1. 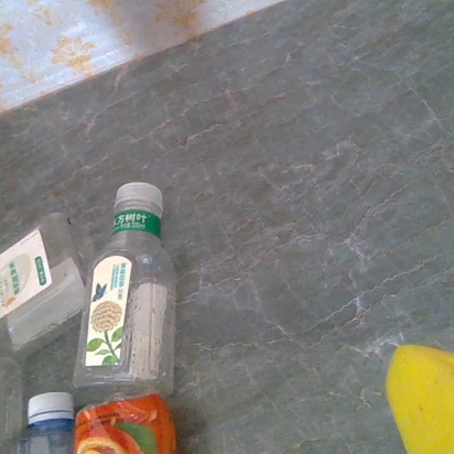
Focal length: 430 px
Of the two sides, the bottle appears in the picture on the left.
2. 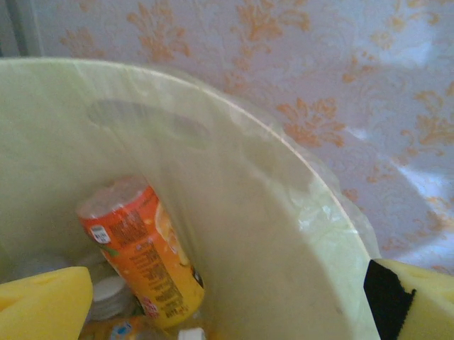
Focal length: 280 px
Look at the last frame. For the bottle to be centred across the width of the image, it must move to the right.
